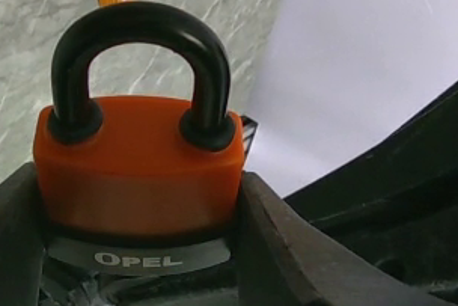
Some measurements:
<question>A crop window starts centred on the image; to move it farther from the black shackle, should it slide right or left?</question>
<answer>right</answer>
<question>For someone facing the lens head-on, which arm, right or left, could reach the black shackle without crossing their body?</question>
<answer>right</answer>
